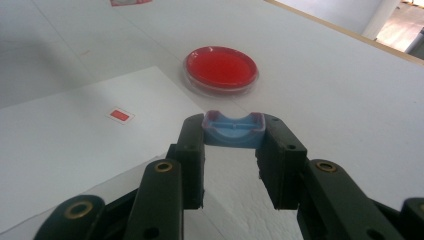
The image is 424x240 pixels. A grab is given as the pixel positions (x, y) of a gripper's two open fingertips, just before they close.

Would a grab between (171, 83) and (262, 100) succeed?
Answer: No

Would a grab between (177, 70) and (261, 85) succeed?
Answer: Yes

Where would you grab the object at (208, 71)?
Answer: [[178, 68], [261, 81]]

